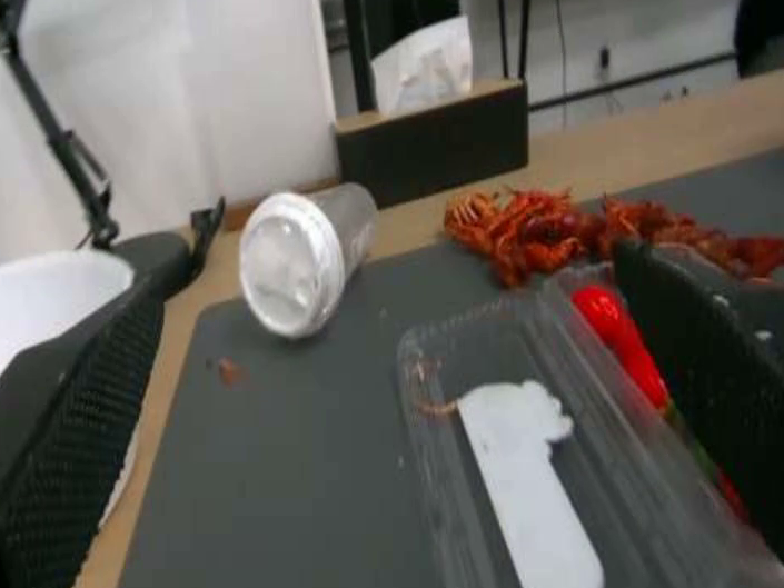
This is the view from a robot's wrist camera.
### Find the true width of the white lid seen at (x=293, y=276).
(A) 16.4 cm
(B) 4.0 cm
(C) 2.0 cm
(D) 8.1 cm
D

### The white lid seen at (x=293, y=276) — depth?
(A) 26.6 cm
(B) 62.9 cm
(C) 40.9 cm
C

